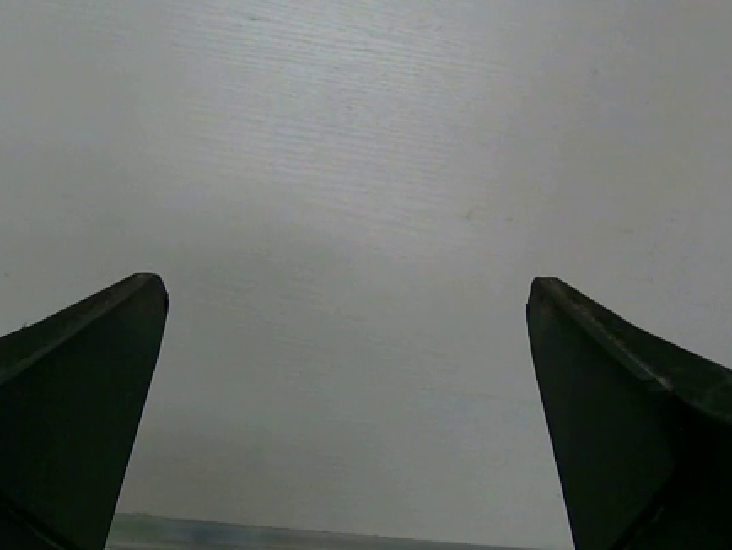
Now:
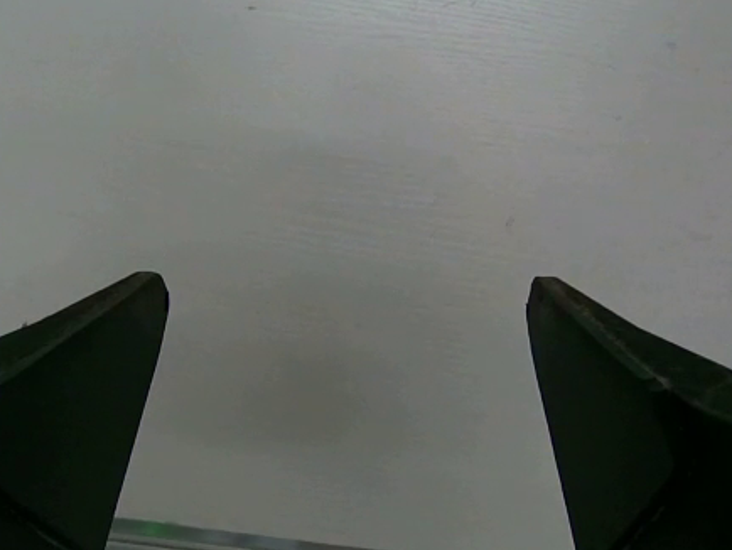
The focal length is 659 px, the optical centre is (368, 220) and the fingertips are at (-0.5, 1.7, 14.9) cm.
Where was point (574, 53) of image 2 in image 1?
[521, 73]
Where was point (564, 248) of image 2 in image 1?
[519, 238]
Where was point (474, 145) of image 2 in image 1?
[440, 146]
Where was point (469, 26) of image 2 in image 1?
[436, 46]
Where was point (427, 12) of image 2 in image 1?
[402, 33]
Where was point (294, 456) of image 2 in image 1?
[265, 440]
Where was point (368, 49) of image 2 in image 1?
[352, 60]
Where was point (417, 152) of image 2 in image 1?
[391, 150]
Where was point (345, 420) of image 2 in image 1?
[318, 402]
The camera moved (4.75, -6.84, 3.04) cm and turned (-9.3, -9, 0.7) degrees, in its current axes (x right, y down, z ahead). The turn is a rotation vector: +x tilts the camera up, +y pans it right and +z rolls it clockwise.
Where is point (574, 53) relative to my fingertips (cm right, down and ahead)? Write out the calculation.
Match in image 1: (521, 73)
Lens distortion: small
Corrected for the turn = (521, 73) rotated by (9.3, 9, -0.7) degrees = (644, -59)
Parallax in y = -59 − 53 = -112 px
Pixels from centre = -59 − 220 = -279 px
Depth = (focal length × move down − pixels from centre × move ahead) / parallax = (659 × (-6.84) − (-279) × 3.04) / (-112) = (-4507.56 − (-848.16)) / (-112) = -3659.4 / (-112) = 32.7 cm
Right of the camera = (x − centre x) × depth / focal length = (574 − 368) × 32.7 / 659 = 10.2 cm
Down from the camera = (y − centre y) × depth / focal length = (53 − 220) × 32.7 / 659 = -8.3 cm
Offset = (right, down, depth) − fingertips = (10.2, -8.3, 32.7) − (-0.5, 1.7, 14.9) = (10.7, -10.0, 17.8) cm
Between the fingers? no
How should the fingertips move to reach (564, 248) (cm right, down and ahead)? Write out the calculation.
Match in image 1: (519, 238)
Lens distortion: small
Corrected for the turn = (519, 238) rotated by (9.3, 9, -0.7) degrees = (635, 126)
Parallax in y = 126 − 248 = -122 px
Pixels from centre = 126 − 220 = -94 px
Depth = (focal length × move down − pixels from centre × move ahead) / parallax = (659 × (-6.84) − (-94) × 3.04) / (-122) = (-4507.56 − (-285.76)) / (-122) = -4221.8 / (-122) = 34.6 cm
Right of the camera = (x − centre x) × depth / focal length = (564 − 368) × 34.6 / 659 = 10.3 cm
Down from the camera = (y − centre y) × depth / focal length = (248 − 220) × 34.6 / 659 = 1.5 cm
Offset = (right, down, depth) − fingertips = (10.3, 1.5, 34.6) − (-0.5, 1.7, 14.9) = (10.8, -0.2, 19.7) cm
Between the fingers? no
